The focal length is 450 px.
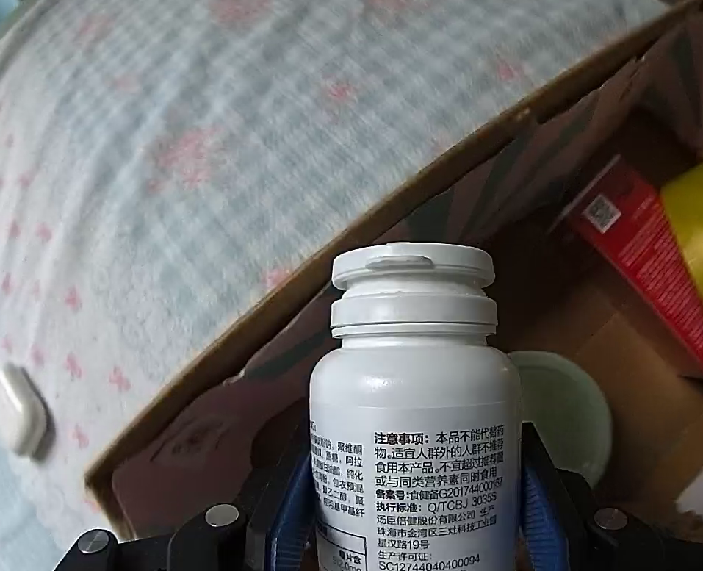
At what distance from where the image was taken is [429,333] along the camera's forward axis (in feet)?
0.286

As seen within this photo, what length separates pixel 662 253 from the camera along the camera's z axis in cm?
15.8

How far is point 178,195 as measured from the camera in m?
0.242

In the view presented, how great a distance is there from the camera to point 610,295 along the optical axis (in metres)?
0.193

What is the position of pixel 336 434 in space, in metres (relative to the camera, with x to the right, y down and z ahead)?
(-0.003, 0.029, 0.085)

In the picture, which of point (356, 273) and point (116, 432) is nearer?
point (356, 273)

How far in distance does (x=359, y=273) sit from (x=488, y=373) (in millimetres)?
33

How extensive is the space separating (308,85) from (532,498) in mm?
240

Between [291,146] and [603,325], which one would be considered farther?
[291,146]

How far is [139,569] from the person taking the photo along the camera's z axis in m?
0.067

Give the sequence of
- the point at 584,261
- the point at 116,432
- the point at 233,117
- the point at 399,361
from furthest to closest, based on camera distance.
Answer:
1. the point at 233,117
2. the point at 116,432
3. the point at 584,261
4. the point at 399,361

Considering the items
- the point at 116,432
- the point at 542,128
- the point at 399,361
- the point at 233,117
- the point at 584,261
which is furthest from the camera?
the point at 233,117

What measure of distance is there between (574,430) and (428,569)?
0.348 ft

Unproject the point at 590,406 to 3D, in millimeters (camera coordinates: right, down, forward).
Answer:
(91, 46, 152)

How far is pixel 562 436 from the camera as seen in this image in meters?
0.152

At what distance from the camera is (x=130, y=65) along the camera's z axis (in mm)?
276

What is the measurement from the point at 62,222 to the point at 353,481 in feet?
0.892

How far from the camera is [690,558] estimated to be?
0.177 ft

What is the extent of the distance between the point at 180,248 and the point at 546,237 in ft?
0.624

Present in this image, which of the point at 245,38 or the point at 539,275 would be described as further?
the point at 245,38

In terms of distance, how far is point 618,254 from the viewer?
16.4 centimetres

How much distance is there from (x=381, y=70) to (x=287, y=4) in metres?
0.096

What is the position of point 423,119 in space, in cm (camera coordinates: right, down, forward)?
(3.7, -9.1, 23.2)
